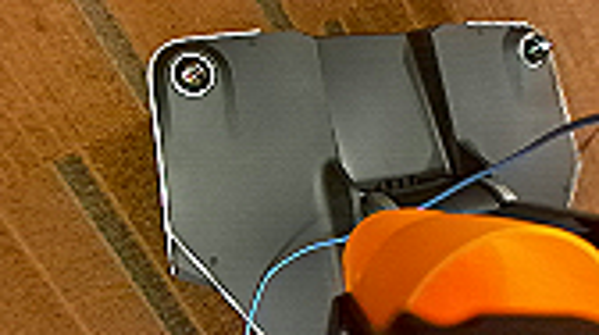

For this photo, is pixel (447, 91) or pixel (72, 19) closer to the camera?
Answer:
Pixel (447, 91).
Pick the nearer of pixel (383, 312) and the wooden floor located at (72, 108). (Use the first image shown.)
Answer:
Pixel (383, 312).
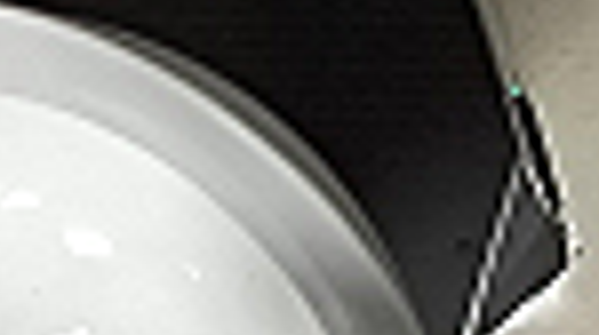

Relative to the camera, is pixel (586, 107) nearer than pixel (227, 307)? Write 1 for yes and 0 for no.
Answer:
0
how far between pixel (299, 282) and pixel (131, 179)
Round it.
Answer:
5 centimeters.
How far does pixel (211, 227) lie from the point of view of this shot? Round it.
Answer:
17 centimeters.
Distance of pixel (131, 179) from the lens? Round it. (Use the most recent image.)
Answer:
17 centimeters.
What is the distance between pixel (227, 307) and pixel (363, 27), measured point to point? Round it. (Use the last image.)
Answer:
28 centimeters.
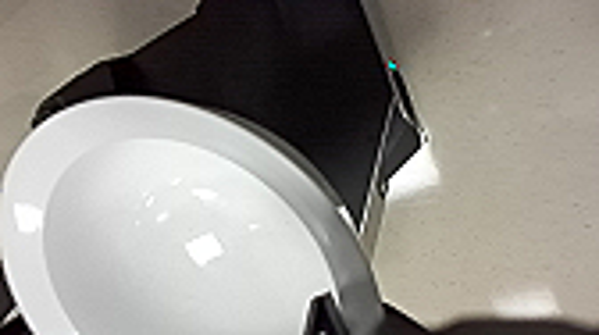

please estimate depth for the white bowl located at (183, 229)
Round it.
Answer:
17 centimeters.
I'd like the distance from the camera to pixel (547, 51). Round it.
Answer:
59 centimeters.
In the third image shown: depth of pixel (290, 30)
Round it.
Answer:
42 centimeters.
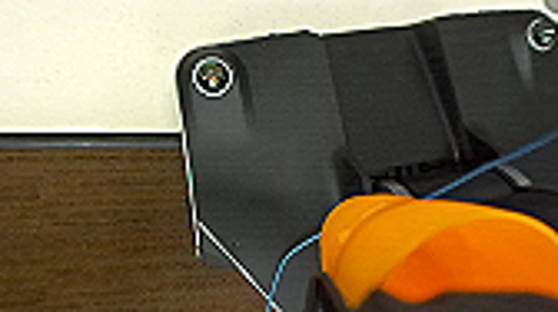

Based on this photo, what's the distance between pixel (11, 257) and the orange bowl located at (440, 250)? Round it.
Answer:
82 centimeters.
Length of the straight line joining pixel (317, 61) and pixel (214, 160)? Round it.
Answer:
21 centimeters.
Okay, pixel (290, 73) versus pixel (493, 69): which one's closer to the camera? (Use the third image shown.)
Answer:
Pixel (290, 73).
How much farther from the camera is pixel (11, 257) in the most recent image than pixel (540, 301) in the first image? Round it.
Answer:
50 centimeters.
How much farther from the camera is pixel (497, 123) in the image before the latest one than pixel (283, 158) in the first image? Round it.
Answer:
22 centimeters.
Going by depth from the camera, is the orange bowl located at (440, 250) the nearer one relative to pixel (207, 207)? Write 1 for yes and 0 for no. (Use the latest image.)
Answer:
1
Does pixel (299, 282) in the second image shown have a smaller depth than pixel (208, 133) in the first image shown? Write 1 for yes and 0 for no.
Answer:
1
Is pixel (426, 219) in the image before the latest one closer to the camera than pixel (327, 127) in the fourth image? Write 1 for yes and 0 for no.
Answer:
0
